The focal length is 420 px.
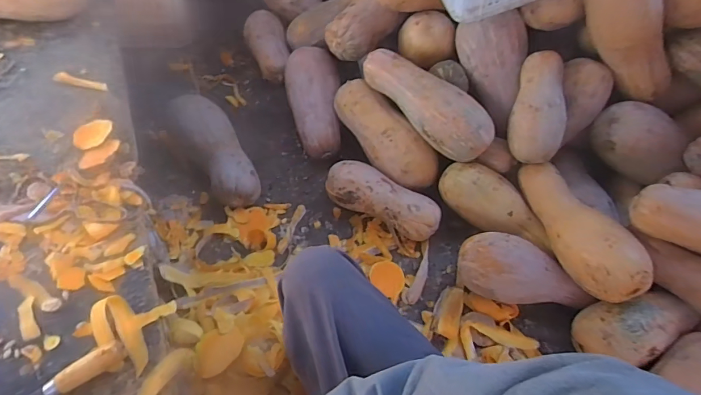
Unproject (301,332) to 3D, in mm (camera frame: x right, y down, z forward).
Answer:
(-62, 170, 527)

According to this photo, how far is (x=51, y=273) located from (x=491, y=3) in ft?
3.335

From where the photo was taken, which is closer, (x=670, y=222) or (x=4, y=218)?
(x=4, y=218)

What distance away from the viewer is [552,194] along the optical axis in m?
0.972

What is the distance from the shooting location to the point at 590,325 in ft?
2.824

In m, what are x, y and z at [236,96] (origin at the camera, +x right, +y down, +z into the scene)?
(-0.368, -0.329, 1.363)

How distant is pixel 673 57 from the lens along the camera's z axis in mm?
1001

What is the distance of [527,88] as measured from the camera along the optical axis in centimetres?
102.8

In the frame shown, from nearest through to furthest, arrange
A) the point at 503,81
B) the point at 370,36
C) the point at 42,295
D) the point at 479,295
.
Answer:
the point at 42,295, the point at 479,295, the point at 503,81, the point at 370,36

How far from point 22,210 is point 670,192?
4.135ft

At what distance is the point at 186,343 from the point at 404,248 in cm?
54.8

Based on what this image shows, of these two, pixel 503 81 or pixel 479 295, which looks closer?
pixel 479 295

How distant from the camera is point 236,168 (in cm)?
103.6

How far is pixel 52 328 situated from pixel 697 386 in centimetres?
114.6

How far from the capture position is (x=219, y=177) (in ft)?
3.401

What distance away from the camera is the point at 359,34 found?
3.780 feet

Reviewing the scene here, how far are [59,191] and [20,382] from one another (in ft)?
1.029

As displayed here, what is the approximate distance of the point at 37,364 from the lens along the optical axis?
589 mm

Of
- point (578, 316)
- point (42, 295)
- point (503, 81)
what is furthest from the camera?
point (503, 81)

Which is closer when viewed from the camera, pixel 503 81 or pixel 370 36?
pixel 503 81

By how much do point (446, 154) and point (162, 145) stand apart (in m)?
0.807

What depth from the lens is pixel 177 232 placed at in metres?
1.064

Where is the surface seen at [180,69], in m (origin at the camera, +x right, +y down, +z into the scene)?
(-0.572, -0.432, 1.418)
